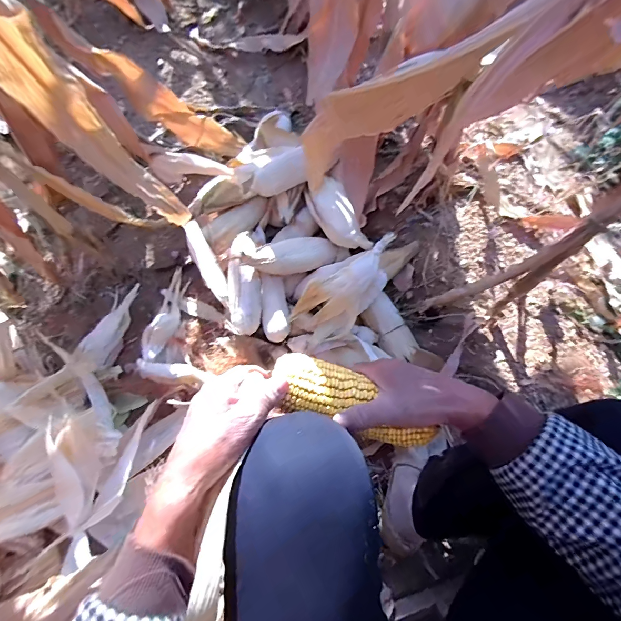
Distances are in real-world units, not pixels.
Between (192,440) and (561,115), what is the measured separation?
130.5 centimetres

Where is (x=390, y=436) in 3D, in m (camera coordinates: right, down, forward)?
(0.080, 0.125, 0.354)

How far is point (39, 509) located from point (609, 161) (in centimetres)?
145.2

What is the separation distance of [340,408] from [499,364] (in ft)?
1.568

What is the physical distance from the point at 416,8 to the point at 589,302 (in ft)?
2.160

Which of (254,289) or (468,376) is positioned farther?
(254,289)

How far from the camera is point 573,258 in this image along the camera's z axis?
86.6 centimetres

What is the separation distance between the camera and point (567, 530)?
286 mm

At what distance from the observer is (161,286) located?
0.819 m

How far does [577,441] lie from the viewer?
292mm

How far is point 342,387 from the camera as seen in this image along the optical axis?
0.347 meters

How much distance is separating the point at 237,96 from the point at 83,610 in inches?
49.35

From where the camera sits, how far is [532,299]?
2.421 feet

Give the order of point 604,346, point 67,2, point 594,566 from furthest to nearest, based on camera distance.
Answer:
point 67,2
point 604,346
point 594,566

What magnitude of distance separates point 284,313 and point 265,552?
52.8cm

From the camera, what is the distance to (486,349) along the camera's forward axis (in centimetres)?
70.2

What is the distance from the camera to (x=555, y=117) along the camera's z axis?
1042 millimetres

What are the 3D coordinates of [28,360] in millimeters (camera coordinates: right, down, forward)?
(-565, 101, 715)

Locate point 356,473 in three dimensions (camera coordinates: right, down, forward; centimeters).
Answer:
(3.9, 13.8, 30.2)

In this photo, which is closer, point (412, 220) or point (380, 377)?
point (380, 377)

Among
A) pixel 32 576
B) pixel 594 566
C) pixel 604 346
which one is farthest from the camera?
pixel 604 346

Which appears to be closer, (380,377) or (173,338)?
(380,377)

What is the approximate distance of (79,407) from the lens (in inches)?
24.37
